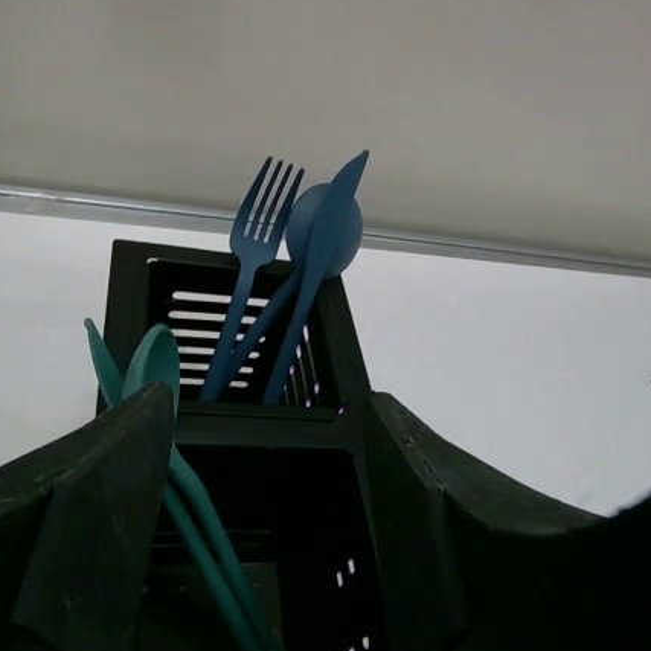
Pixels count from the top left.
(1) Guess how far the blue fork at pixel (259, 211) is from the lens.
Solution: Approximately 10.3 in
(2) Give me the depth of the teal spoon at pixel (153, 366).
Solution: Approximately 6.9 in
(3) In the approach direction, what's the distance between the fingertips and the blue spoon at pixel (302, 218)?
Solution: Approximately 4.9 in
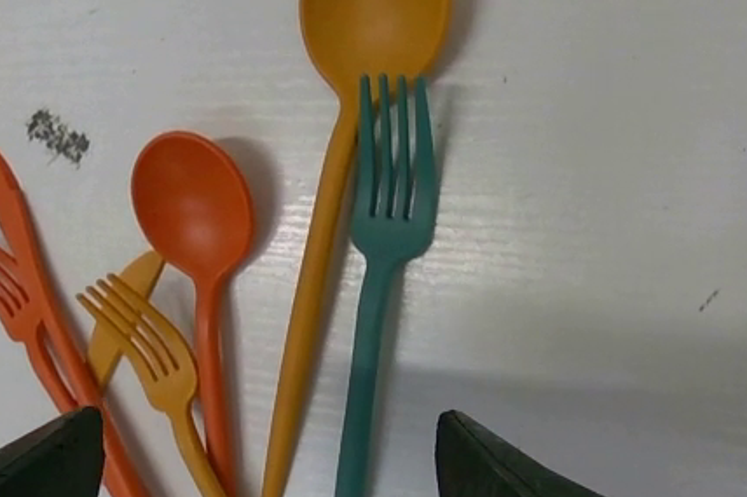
(4) Guess how far the red-orange spoon at pixel (191, 204) is from the lens.
Solution: Approximately 8.1 in
(5) Give me the depth of the teal fork at pixel (363, 393).
Solution: Approximately 7.6 in
(6) In the approach direction, what's the distance between the fingertips and the yellow spoon at pixel (374, 2)?
Solution: Approximately 3.8 in
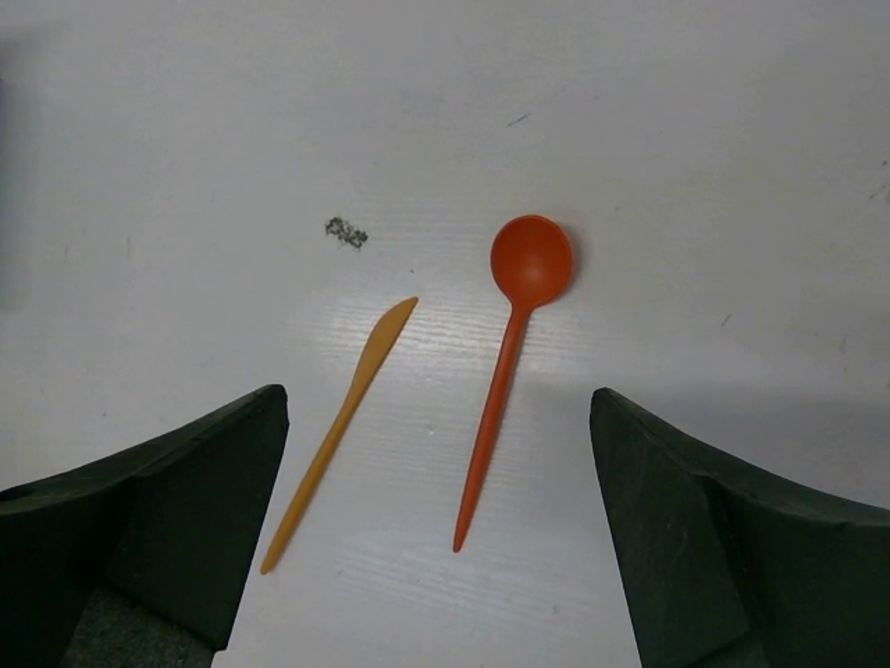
(7) Guess how far the orange knife at pixel (341, 432) is from the lens.
Solution: Approximately 12.2 in
(8) Give me the depth of the red-orange spoon at pixel (533, 262).
Solution: Approximately 10.5 in
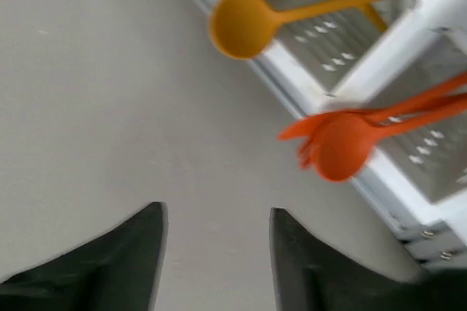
(9) Guess how far the red-orange spoon at pixel (344, 144) is from the lens.
Solution: Approximately 8.9 in
(10) Give me the depth of the yellow spoon at pixel (241, 24).
Solution: Approximately 9.2 in
